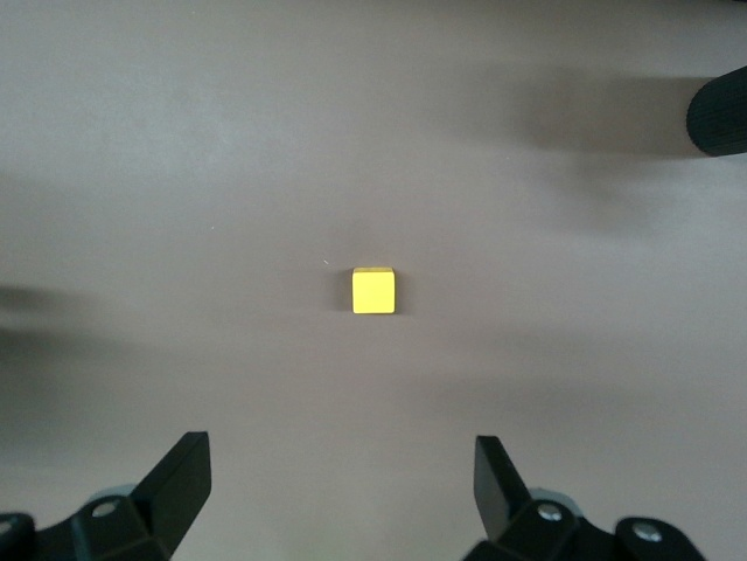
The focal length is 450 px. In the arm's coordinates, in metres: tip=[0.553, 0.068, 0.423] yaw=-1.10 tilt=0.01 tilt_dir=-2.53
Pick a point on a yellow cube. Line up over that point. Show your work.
Yellow cube: at (371, 281)
Spot straight below the gripper: (363, 292)
Gap right in the image ≈ 0.009 m
Gap up in the image ≈ 0.013 m
Image right, in the arm's axes = (cos(yaw), sin(yaw)) = (cos(-1.10), sin(-1.10)) = (0.454, -0.891)
Image up, in the arm's axes = (-sin(yaw), cos(yaw)) = (0.891, 0.454)
Move = gap right × image right + gap up × image up = 0.009 × (0.454, -0.891) + 0.013 × (0.891, 0.454) = (0.016, -0.002) m
Target = tip + move = (0.553, 0.068) + (0.016, -0.002) = (0.569, 0.066) m
Distance to move = √(0.016² + (-0.002)²) = 0.016 m
Lined up before the move (within 0.02 m)? 0.016 < 0.02, so yes
